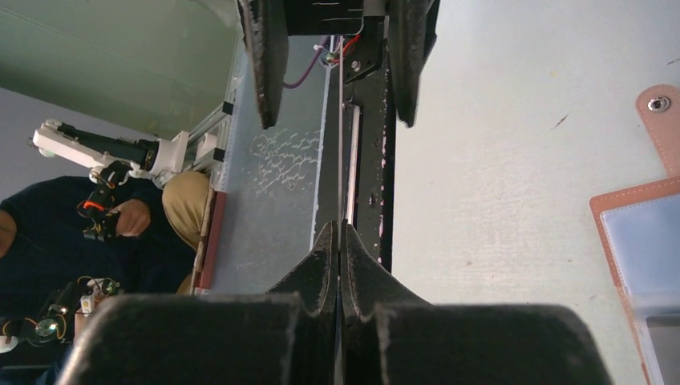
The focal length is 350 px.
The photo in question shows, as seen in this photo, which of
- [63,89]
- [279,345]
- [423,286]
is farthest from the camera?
[63,89]

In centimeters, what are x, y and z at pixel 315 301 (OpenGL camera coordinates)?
(-0.6, -2.3, -7.3)

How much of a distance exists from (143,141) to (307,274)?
1.098 metres

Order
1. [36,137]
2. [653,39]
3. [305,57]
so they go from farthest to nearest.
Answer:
[36,137] → [305,57] → [653,39]

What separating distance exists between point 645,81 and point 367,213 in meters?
0.264

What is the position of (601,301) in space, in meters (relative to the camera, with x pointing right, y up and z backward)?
(0.166, -0.070, -0.220)

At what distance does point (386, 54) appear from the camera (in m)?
0.443

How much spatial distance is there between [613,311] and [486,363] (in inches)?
9.81

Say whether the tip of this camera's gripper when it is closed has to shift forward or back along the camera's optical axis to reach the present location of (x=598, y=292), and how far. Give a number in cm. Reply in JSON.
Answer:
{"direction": "forward", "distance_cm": 7.3}

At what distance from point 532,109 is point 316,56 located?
39.3cm

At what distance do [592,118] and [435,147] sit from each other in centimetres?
13.6

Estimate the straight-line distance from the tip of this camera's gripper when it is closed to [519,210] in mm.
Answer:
188

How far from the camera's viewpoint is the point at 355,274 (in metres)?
0.091

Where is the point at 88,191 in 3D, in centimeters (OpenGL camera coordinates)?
(-73.6, 0.4, -99.0)

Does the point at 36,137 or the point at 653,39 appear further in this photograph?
the point at 36,137

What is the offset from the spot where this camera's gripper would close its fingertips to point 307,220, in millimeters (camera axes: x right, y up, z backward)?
(-48, -23, -336)

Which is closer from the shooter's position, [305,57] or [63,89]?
[305,57]

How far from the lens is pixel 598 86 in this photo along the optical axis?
251 millimetres

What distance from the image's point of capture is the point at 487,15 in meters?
0.342

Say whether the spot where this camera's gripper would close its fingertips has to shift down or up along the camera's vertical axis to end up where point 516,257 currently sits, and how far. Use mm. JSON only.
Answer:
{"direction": "down", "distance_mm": 34}

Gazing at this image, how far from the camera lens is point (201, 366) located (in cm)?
3.0

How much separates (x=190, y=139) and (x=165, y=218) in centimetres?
25.9

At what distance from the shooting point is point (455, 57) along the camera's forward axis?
0.360 m

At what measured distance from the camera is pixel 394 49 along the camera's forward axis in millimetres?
124

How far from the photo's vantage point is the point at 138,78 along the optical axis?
1.524 metres

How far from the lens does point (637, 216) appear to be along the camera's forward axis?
207 millimetres

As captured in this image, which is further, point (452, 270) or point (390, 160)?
point (390, 160)
